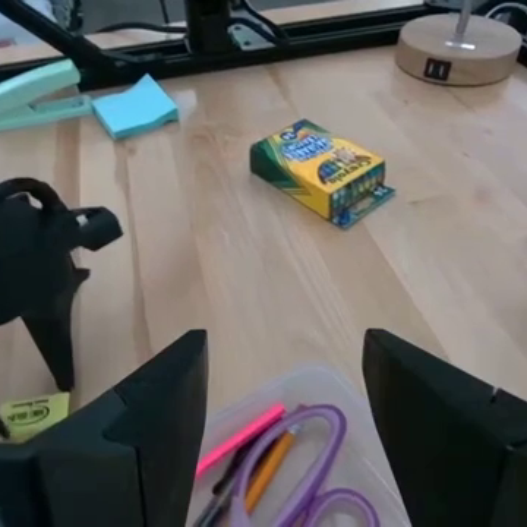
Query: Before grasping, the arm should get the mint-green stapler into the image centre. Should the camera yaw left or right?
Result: left
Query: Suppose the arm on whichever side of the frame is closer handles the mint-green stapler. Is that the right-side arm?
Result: no
